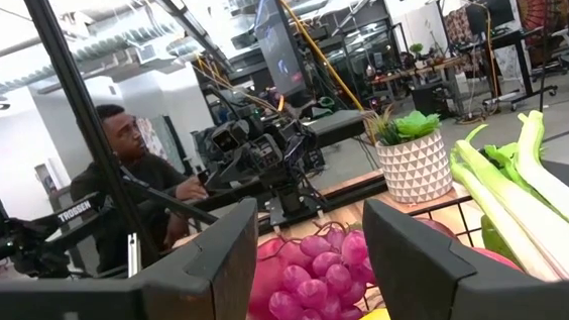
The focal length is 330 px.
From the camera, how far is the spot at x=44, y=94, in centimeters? Depth: 474.3 centimeters.
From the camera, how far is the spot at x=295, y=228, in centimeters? Depth: 73.9 centimeters.
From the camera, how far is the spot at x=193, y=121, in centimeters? Depth: 536.5 centimeters.
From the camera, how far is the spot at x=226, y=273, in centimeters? Depth: 6.9 centimeters.
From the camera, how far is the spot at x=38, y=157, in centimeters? Depth: 467.9 centimeters.
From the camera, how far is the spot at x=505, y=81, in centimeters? Depth: 413.6 centimeters.
